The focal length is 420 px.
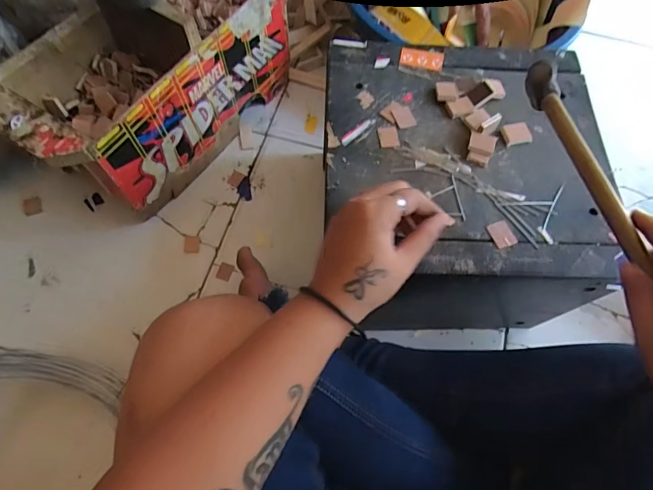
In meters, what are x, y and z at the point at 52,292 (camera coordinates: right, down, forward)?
(-0.356, 0.062, 0.549)

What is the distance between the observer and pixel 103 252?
57.4 cm

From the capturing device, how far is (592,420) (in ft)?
1.124

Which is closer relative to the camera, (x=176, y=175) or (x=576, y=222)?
(x=576, y=222)

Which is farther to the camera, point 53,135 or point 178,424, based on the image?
point 53,135

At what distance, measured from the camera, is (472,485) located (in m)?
0.382

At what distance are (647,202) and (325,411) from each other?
607 mm

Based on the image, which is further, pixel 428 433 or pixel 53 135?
pixel 53 135

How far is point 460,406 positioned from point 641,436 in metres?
0.148

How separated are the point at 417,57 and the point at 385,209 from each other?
246mm

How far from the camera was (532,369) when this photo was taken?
388mm

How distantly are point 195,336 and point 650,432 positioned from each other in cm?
35.8

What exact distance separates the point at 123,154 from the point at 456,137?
0.366 meters

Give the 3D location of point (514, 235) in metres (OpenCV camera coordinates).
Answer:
(0.167, -0.008, 0.366)

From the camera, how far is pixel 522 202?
15.05 inches

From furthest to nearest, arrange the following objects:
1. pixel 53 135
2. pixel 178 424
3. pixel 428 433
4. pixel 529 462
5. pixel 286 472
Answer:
1. pixel 53 135
2. pixel 428 433
3. pixel 529 462
4. pixel 286 472
5. pixel 178 424

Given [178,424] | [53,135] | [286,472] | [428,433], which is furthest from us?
[53,135]

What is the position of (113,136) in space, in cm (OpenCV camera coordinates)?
(-22.8, -11.6, 45.4)

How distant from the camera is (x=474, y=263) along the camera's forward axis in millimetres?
355

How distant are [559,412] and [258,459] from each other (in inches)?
10.67

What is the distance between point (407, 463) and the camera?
0.372 metres

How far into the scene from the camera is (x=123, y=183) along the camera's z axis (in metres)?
0.498

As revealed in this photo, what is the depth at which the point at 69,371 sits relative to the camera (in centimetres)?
46.4
